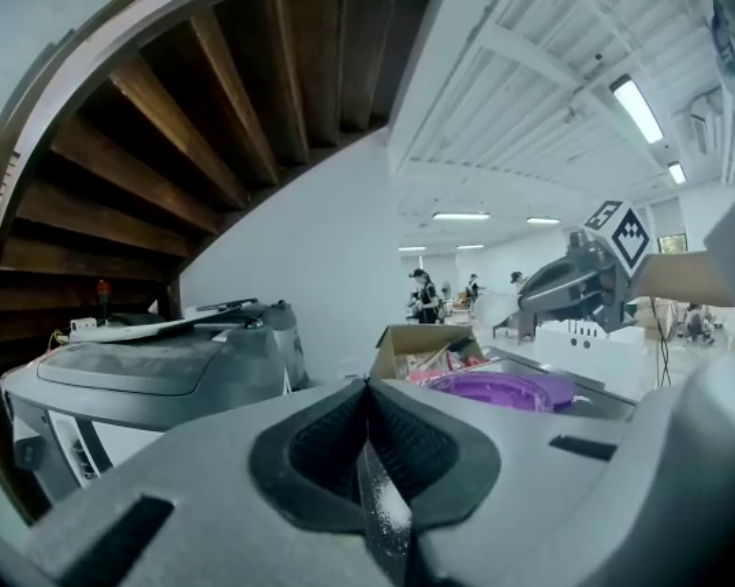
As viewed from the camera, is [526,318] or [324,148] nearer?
[324,148]

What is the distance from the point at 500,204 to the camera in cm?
337.7

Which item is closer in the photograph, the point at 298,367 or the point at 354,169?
the point at 298,367

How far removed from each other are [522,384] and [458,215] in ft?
12.876

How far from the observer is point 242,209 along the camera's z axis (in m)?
1.247

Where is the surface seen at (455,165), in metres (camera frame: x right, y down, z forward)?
(1.145, -1.617, 2.263)

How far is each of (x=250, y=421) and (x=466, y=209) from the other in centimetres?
433.6

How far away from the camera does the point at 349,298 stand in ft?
4.847

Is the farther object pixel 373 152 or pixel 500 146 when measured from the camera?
pixel 500 146

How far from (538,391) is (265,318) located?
0.964 m

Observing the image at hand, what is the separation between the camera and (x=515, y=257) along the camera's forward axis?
4689mm

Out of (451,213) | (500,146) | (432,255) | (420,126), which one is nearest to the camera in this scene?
(420,126)

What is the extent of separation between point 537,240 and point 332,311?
574.3 centimetres

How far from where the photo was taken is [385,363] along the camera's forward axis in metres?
1.036

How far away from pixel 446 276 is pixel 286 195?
15.129ft

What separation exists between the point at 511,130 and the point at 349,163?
5.827 feet

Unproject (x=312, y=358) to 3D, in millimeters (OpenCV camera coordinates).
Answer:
(-396, 474, 1444)

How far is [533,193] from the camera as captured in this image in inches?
113.82

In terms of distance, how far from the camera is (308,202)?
1370 millimetres

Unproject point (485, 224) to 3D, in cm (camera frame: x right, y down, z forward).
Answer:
(264.0, -149.8, 411.7)

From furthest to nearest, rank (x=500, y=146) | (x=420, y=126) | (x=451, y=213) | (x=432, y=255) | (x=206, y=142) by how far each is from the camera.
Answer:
(x=432, y=255), (x=451, y=213), (x=500, y=146), (x=420, y=126), (x=206, y=142)

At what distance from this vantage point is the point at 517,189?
2782mm

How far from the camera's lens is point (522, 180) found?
2.511m
